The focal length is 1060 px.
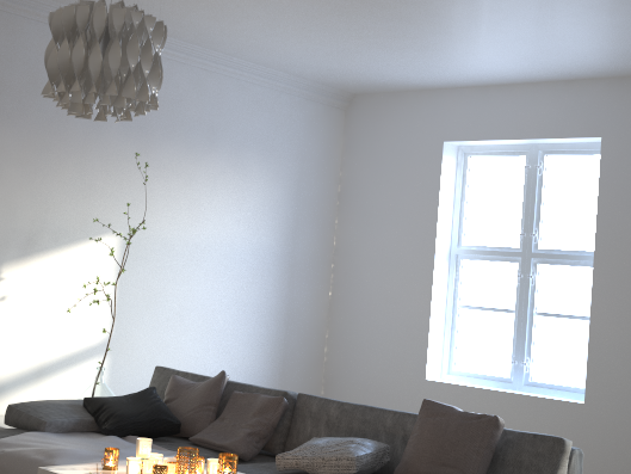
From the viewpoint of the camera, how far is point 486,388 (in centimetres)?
729

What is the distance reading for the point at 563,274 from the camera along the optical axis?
7.28m

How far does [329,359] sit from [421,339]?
0.85m

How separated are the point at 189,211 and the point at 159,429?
2043mm

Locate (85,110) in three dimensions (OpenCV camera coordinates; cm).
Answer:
(-70, -38, 317)

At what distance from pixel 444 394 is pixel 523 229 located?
1.28 metres

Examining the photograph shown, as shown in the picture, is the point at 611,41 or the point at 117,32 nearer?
the point at 117,32

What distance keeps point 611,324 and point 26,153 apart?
3.75m

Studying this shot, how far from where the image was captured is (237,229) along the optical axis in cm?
741

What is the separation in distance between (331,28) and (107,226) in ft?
6.01

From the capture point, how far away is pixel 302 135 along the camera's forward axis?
25.9 feet

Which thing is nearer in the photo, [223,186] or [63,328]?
[63,328]

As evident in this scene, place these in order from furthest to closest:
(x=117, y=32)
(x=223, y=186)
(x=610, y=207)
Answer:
(x=223, y=186) → (x=610, y=207) → (x=117, y=32)

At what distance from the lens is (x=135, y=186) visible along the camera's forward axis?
6668mm

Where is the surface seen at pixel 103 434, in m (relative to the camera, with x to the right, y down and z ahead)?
(-1.08, 1.00, 5.38)

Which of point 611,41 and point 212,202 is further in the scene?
point 212,202

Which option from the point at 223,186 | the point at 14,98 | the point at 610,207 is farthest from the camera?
the point at 223,186

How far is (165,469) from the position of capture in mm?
3846

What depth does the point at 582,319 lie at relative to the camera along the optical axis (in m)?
7.15

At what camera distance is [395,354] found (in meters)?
7.78

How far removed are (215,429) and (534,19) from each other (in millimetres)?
2720

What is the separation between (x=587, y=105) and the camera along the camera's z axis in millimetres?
6995

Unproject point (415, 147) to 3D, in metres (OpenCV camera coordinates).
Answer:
(0.74, -0.66, 7.83)
